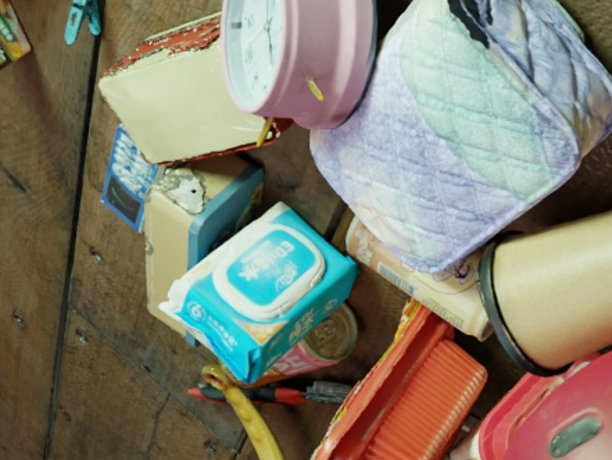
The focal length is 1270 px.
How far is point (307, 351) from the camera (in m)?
1.05
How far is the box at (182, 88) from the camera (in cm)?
91.5
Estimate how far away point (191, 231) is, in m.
1.01
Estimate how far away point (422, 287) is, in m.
0.84
